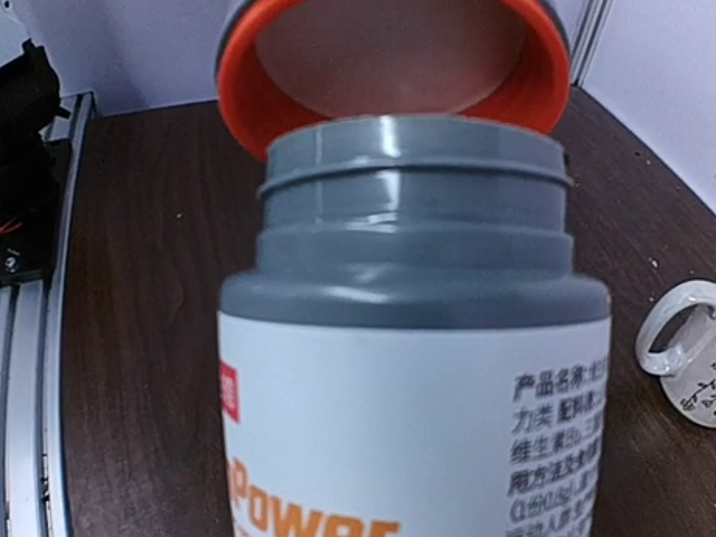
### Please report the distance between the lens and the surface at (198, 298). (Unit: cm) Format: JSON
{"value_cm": 38.3}

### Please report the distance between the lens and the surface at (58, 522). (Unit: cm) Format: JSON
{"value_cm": 25.3}

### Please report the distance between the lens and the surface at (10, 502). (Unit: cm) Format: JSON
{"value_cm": 25.5}

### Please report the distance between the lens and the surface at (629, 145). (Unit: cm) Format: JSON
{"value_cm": 63.9}

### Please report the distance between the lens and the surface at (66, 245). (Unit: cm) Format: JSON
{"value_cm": 40.7}

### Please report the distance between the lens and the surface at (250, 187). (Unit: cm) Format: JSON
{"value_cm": 48.1}

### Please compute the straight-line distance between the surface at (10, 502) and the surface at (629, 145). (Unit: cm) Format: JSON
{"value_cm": 76.6}

